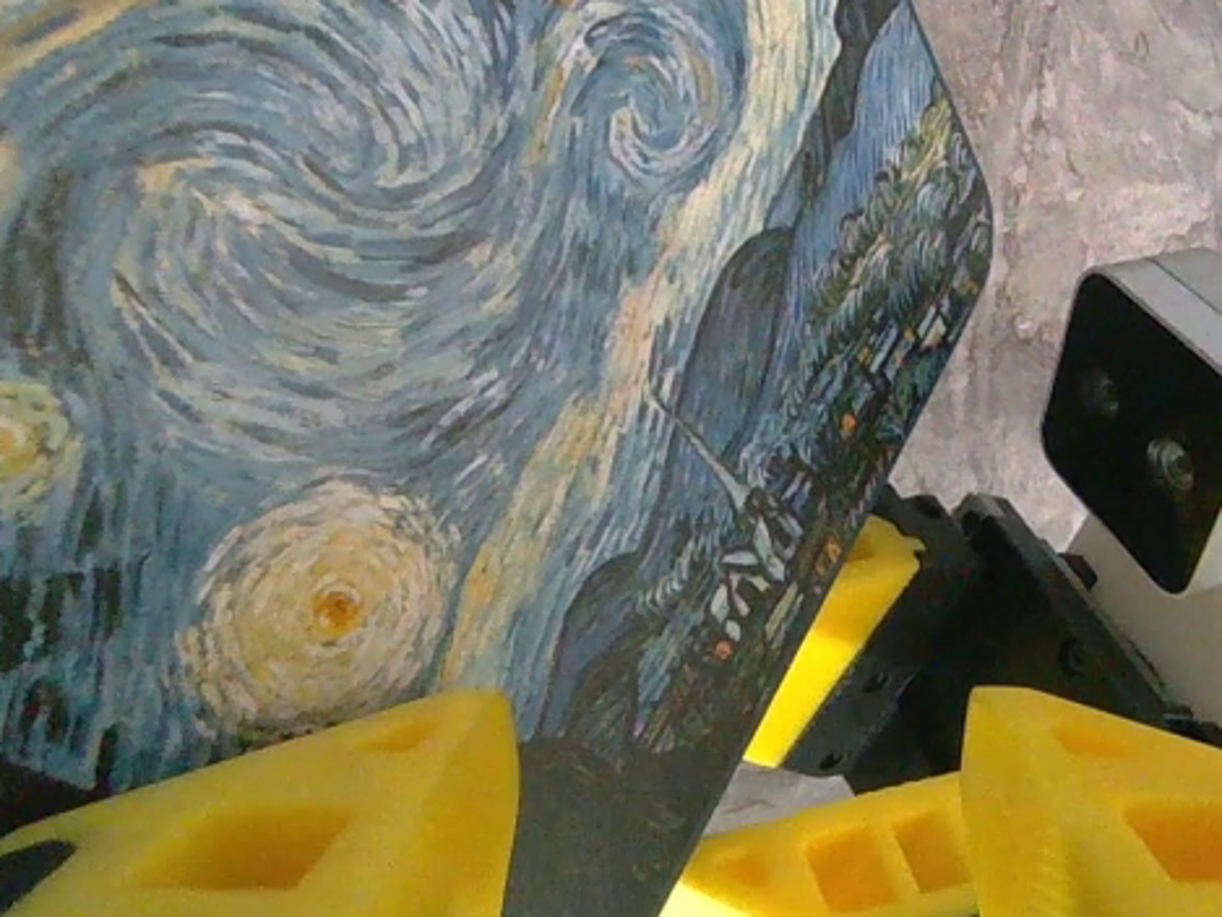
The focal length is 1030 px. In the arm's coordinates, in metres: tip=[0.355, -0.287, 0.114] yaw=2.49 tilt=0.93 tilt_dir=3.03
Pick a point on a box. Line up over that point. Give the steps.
Box: pixel (350, 204)
Where the gripper would land: (574, 689)
Error right in the picture ≈ -0.026 m
Error up in the picture ≈ 0.049 m
Picture right, in the arm's axes = (cos(yaw), sin(yaw)) = (cos(2.49), sin(2.49)) = (-0.795, 0.606)
Picture up, in the arm's axes = (-sin(yaw), cos(yaw)) = (-0.606, -0.795)
Move = error right × picture right + error up × picture up = -0.026 × (-0.795, 0.606) + 0.049 × (-0.606, -0.795) = (-0.009, -0.055) m
Goal = tip + move = (0.355, -0.287) + (-0.009, -0.055) = (0.346, -0.342) m
Length of the move = √((-0.009)² + (-0.055)²) = 0.056 m
Lined up before the move (within 0.02 m)? 0.056 ≥ 0.02, so no
